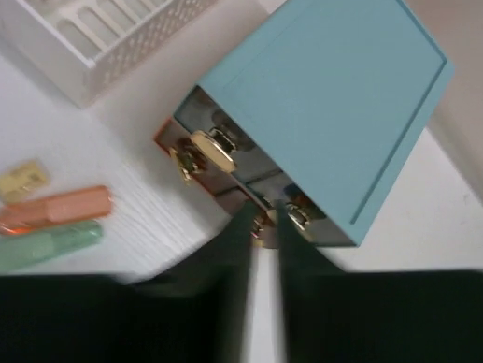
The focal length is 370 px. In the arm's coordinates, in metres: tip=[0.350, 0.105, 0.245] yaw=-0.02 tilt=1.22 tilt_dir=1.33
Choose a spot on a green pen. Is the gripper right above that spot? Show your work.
Green pen: pixel (0, 255)
Where the gripper would land: (147, 244)
Gap right in the picture: about -0.108 m
Gap up in the picture: about -0.012 m
Picture right, in the arm's axes = (cos(yaw), sin(yaw)) = (cos(-0.02), sin(-0.02)) = (1.000, -0.020)
Picture up, in the arm's axes = (-sin(yaw), cos(yaw)) = (0.020, 1.000)
Move = gap right * picture right + gap up * picture up = -0.108 * (1.000, -0.020) + (-0.012) * (0.020, 1.000) = (-0.108, -0.010) m
New position = tip + move = (0.350, 0.105) + (-0.108, -0.010) = (0.242, 0.095) m
Distance to move = sqrt((-0.108)^2 + (-0.010)^2) = 0.108 m
Lined up (within 0.02 m)? 0.108 >= 0.02, so no
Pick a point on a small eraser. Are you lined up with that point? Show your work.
Small eraser: pixel (23, 179)
Where the gripper would land: (147, 244)
Gap right in the picture: about -0.102 m
Gap up in the picture: about 0.047 m
Picture right, in the arm's axes = (cos(yaw), sin(yaw)) = (cos(-0.02), sin(-0.02)) = (1.000, -0.020)
Picture up, in the arm's axes = (-sin(yaw), cos(yaw)) = (0.020, 1.000)
Move = gap right * picture right + gap up * picture up = -0.102 * (1.000, -0.020) + 0.047 * (0.020, 1.000) = (-0.101, 0.049) m
New position = tip + move = (0.350, 0.105) + (-0.101, 0.049) = (0.249, 0.154) m
Distance to move = sqrt((-0.101)^2 + 0.049^2) = 0.112 m
Lined up (within 0.02 m)? 0.112 >= 0.02, so no
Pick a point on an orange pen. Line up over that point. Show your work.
Orange pen: pixel (85, 204)
Where the gripper would land: (147, 244)
Gap right in the picture: about -0.057 m
Gap up in the picture: about 0.030 m
Picture right, in the arm's axes = (cos(yaw), sin(yaw)) = (cos(-0.02), sin(-0.02)) = (1.000, -0.020)
Picture up, in the arm's axes = (-sin(yaw), cos(yaw)) = (0.020, 1.000)
Move = gap right * picture right + gap up * picture up = -0.057 * (1.000, -0.020) + 0.030 * (0.020, 1.000) = (-0.056, 0.031) m
New position = tip + move = (0.350, 0.105) + (-0.056, 0.031) = (0.294, 0.136) m
Distance to move = sqrt((-0.056)^2 + 0.031^2) = 0.064 m
Lined up to begin with (within 0.02 m)? 0.064 >= 0.02, so no
